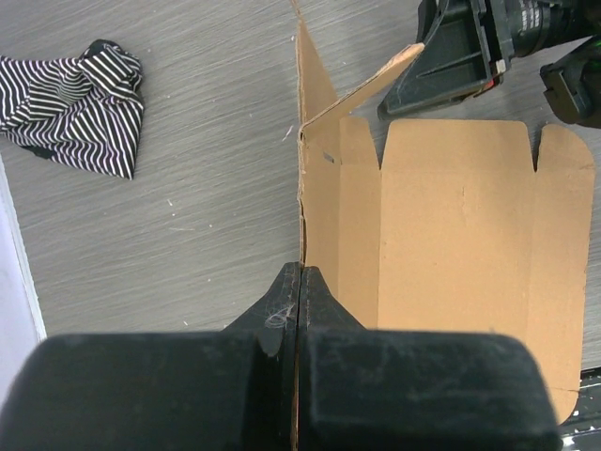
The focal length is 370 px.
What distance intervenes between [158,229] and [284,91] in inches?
9.94

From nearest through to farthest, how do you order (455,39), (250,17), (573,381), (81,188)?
(455,39) < (573,381) < (250,17) < (81,188)

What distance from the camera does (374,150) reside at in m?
0.44

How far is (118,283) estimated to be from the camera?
0.52m

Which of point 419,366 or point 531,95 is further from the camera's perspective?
point 531,95

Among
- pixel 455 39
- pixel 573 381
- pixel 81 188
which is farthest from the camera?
pixel 81 188

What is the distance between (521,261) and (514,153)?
12.6cm

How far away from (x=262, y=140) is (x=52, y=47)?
13.70 inches

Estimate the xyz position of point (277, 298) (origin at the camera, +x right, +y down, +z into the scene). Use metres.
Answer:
(-0.007, 0.020, 0.105)

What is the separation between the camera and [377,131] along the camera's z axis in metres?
0.45

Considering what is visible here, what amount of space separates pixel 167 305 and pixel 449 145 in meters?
0.42

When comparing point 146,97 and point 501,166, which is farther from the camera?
point 146,97

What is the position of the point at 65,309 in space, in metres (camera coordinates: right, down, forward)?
(-0.343, 0.120, 0.533)

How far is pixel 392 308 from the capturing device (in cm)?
44.5

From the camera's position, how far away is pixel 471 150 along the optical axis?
43.0cm

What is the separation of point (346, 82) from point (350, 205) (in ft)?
0.53

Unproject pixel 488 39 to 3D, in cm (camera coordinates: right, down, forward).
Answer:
(15.0, -14.9, 29.1)

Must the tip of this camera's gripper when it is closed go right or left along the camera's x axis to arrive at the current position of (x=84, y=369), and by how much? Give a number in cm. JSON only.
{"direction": "left", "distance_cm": 1.7}

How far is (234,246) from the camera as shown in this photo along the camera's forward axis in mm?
491

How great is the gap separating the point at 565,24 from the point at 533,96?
0.15 meters

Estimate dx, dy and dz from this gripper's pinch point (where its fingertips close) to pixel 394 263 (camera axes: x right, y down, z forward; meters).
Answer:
(0.115, 0.027, 0.293)

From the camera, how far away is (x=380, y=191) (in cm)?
44.3

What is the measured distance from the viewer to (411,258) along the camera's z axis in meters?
0.44

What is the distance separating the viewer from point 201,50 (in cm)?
49.5

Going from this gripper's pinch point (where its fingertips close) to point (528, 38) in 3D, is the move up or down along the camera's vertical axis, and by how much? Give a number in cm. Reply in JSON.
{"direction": "up", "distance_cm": 17.2}

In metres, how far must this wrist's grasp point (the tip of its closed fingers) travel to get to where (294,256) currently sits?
0.33

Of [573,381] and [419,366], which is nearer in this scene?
[419,366]
